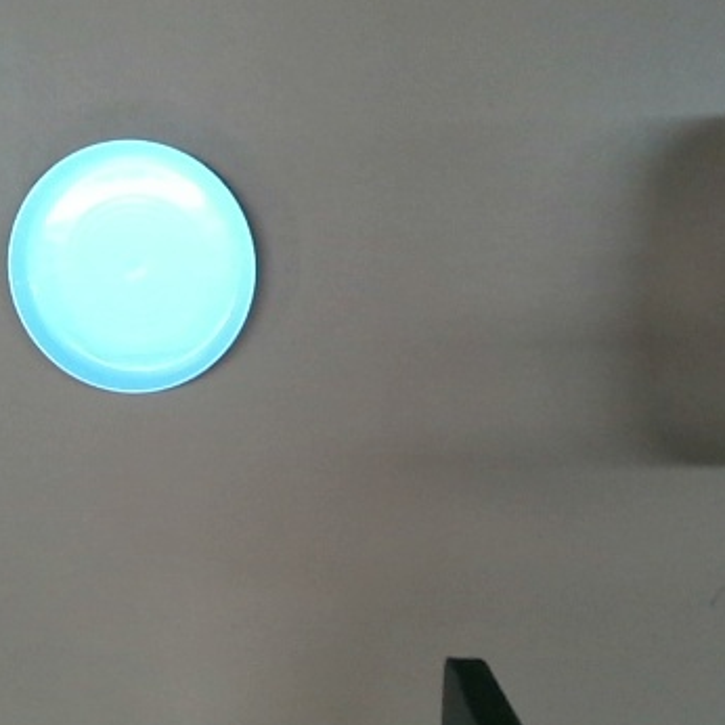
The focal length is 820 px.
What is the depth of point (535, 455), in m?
0.626
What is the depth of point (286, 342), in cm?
62.2
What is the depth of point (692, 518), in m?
0.628
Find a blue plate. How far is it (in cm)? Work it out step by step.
Pixel: (133, 256)
Endpoints: (132, 141), (132, 392)
Size in the image = 392 - 141 = 251 px
Actual size ≈ 18.5 cm
Distance = focal length × actual size / size in the image = 820 × 18.5 / 251 = 60.4 cm
